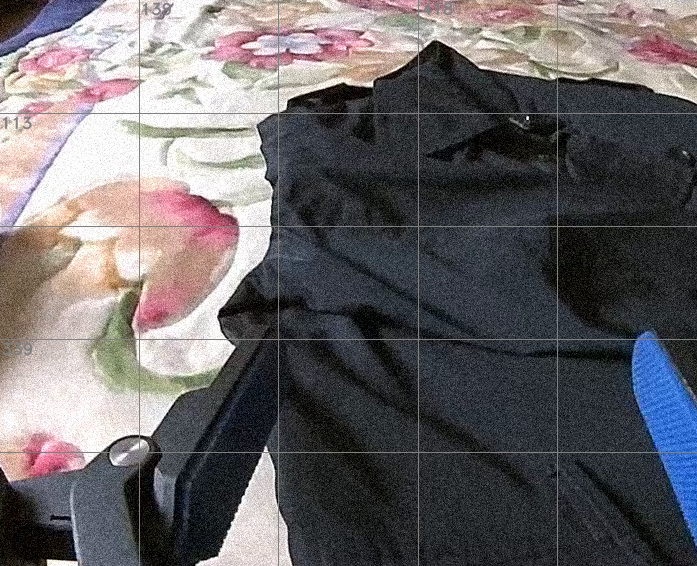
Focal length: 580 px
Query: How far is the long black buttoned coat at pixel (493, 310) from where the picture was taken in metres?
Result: 0.268
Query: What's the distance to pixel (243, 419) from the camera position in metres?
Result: 0.090
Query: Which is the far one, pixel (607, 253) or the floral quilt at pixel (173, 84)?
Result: floral quilt at pixel (173, 84)
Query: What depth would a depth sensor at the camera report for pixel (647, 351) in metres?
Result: 0.104
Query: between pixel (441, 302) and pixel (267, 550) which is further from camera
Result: pixel (441, 302)
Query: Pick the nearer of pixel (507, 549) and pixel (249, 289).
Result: pixel (507, 549)
